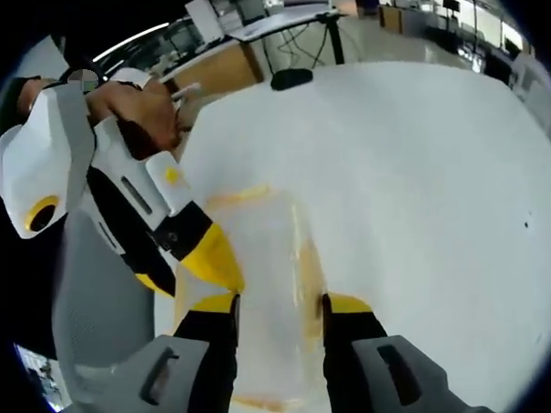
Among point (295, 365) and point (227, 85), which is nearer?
point (295, 365)

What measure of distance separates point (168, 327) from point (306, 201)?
257mm

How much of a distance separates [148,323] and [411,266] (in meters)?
0.372

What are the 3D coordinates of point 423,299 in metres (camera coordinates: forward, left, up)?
(0.131, -0.146, -0.091)

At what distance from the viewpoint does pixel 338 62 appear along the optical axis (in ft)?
1.816

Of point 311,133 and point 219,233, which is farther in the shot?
point 311,133

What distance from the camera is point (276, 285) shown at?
19.0 cm

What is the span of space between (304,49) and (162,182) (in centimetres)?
93.5

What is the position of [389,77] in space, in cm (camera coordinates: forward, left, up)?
(30.5, -25.4, 29.2)

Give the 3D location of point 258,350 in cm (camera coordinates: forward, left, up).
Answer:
(16.0, 1.9, -15.0)

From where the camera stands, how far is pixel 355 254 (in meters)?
0.179

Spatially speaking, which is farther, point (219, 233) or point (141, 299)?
point (141, 299)

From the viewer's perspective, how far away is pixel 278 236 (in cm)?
21.5

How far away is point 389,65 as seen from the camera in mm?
333

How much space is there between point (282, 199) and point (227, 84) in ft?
6.214

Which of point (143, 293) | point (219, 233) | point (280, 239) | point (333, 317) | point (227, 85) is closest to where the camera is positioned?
point (333, 317)

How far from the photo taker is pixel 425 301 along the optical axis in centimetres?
12.9

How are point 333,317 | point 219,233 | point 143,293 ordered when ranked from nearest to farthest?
point 333,317 < point 219,233 < point 143,293

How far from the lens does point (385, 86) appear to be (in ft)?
0.954

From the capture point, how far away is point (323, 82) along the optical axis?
349mm

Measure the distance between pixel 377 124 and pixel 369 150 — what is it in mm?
63

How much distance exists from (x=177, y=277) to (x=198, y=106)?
86.2 centimetres

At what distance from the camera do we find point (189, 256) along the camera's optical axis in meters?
0.093
